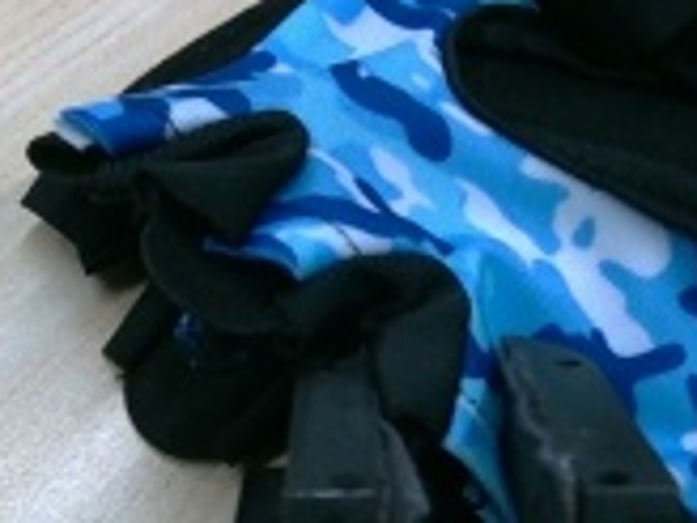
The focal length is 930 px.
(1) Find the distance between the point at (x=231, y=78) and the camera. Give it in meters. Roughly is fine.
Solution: Roughly 0.11 m.
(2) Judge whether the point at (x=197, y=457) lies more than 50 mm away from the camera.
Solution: yes
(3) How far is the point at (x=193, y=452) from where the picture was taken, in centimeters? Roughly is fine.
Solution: Maybe 10 cm.
